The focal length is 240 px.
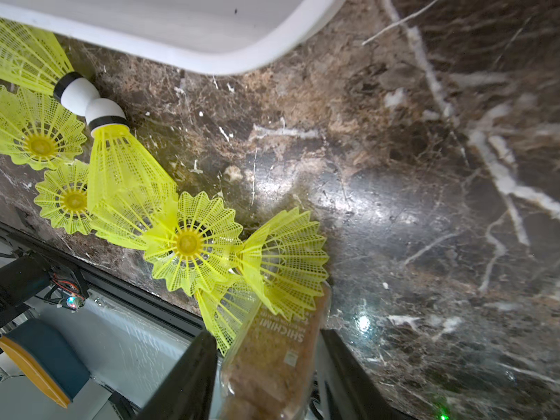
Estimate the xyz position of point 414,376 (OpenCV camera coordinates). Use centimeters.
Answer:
(10.9, 12.7, 19.9)

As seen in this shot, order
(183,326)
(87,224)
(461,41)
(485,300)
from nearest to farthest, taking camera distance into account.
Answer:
(461,41)
(485,300)
(87,224)
(183,326)

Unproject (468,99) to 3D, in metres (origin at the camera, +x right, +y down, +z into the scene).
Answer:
(0.084, -0.046, 0.110)

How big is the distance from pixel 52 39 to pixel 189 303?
0.860 ft

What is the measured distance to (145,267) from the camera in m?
0.286

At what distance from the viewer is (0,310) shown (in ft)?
1.088

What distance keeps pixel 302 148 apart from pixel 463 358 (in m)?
0.178

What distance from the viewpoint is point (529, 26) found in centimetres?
9.5

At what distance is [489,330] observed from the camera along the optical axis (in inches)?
6.18

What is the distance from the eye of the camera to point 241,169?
17.0 cm

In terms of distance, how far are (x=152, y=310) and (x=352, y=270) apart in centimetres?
29.7

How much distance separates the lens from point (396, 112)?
0.122 m

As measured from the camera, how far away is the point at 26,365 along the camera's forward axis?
1.845 feet

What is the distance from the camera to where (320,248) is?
17.3cm

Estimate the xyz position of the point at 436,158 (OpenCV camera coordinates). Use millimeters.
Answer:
(80, -25, 125)

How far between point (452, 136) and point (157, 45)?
0.133m

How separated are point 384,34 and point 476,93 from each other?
4.7 centimetres

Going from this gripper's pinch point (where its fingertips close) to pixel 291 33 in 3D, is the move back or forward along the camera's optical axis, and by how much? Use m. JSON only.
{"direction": "back", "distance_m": 0.032}

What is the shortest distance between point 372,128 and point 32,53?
23.0 centimetres

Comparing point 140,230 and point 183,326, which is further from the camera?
point 183,326

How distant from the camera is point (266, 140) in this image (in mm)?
153

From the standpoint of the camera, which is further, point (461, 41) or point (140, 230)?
point (140, 230)

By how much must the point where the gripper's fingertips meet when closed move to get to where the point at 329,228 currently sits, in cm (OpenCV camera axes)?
(3.9, -3.8, 7.0)

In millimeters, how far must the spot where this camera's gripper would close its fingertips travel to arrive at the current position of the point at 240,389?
50

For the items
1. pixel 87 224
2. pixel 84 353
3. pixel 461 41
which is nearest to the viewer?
pixel 461 41

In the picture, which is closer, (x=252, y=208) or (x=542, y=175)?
(x=542, y=175)

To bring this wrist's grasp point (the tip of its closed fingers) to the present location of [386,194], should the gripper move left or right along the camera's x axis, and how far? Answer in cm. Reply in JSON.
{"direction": "right", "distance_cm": 6.7}
